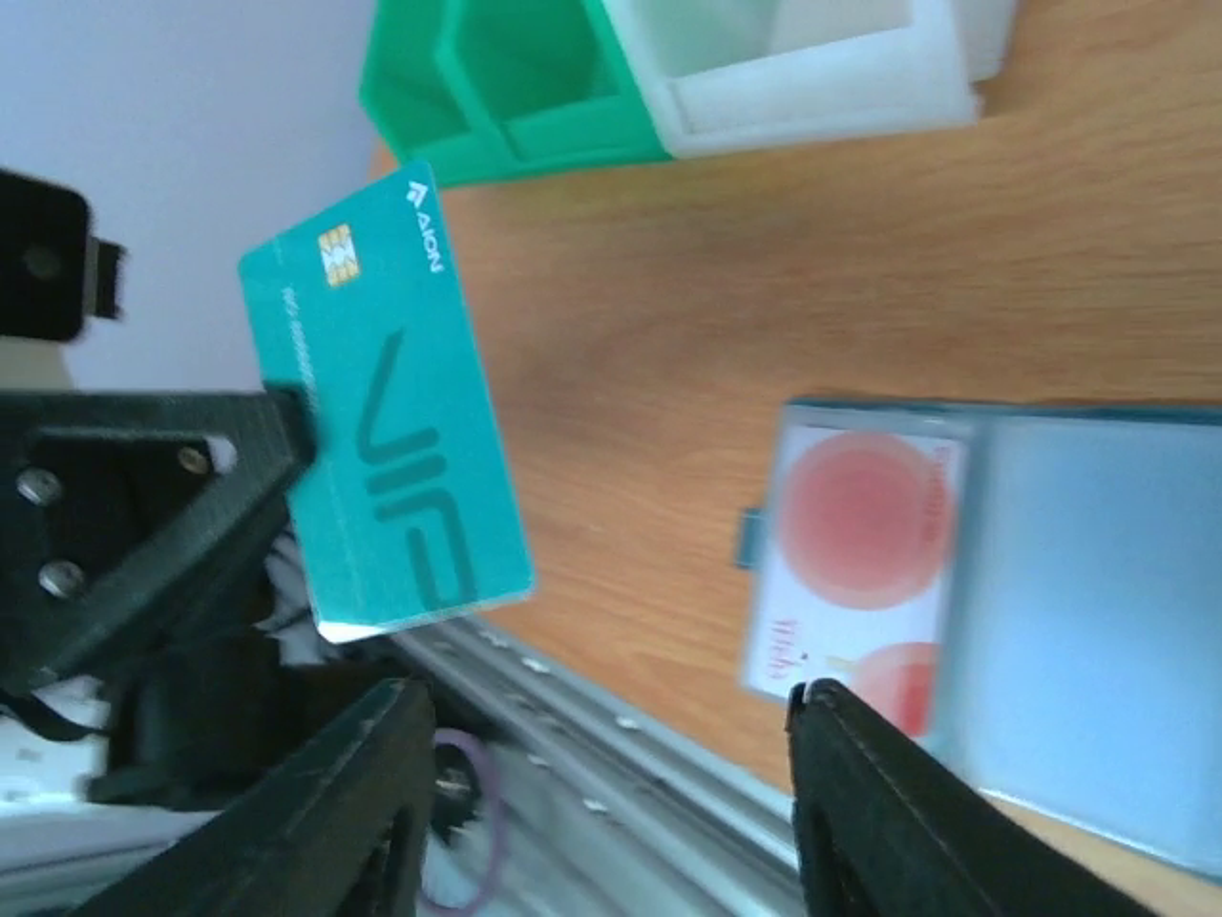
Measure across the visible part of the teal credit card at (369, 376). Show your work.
Actual size ~ 8.4 cm
Opposite edges: (327, 211), (431, 620)
Apparent size = sqrt((431 - 327)**2 + (620 - 211)**2) = 422 px
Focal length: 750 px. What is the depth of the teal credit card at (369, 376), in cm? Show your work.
Depth = focal length * actual size / apparent size = 750 * 8.4 / 422 = 14.9 cm
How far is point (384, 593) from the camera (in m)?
0.146
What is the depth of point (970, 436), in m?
0.207
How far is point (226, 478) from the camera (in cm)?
15.2
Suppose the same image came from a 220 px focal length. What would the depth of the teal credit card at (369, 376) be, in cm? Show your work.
Depth = focal length * actual size / apparent size = 220 * 8.4 / 422 = 4.4 cm
